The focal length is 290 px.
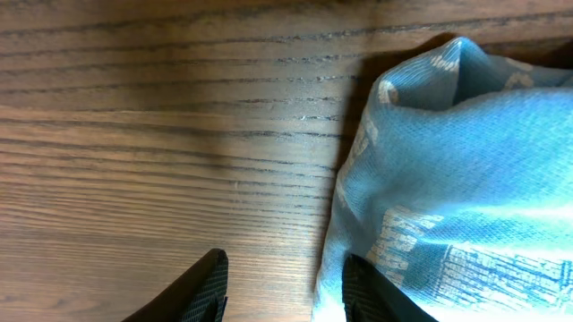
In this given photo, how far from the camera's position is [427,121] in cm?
6.8

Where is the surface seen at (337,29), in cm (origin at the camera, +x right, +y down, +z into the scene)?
(1.2, -3.1, 6.8)

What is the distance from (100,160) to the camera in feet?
0.341

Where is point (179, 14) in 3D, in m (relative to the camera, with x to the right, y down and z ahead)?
(-0.025, -0.034, 0.068)

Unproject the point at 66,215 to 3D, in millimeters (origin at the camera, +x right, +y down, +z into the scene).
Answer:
(-100, 24, 131)

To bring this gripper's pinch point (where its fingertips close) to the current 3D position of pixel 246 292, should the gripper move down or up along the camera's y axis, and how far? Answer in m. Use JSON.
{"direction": "down", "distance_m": 0.046}

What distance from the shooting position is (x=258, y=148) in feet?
0.313

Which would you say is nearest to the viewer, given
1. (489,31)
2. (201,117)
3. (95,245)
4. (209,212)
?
(489,31)

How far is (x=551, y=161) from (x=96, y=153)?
0.426 ft

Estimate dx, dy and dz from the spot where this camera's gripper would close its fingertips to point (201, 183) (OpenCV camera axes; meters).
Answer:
(-0.031, -0.025, 0.014)

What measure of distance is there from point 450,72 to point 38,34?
102 mm

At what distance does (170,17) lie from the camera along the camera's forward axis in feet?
0.223

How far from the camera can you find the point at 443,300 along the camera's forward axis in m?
0.089

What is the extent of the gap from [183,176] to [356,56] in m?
0.073

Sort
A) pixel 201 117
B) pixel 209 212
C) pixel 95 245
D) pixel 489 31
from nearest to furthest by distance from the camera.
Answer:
pixel 489 31
pixel 201 117
pixel 209 212
pixel 95 245

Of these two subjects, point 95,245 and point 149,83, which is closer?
point 149,83

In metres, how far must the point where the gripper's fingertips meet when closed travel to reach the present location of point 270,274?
0.069

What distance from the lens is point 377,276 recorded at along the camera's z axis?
7.4cm

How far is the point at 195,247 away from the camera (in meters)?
0.143

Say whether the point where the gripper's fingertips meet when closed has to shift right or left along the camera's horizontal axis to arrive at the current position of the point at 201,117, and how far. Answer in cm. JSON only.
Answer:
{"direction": "left", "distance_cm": 2.5}

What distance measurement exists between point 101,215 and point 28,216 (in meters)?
0.038

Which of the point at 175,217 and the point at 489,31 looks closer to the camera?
the point at 489,31

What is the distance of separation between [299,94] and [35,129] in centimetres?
8.9

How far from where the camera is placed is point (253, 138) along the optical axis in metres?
0.092

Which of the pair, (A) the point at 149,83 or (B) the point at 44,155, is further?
(B) the point at 44,155

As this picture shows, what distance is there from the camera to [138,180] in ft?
0.361
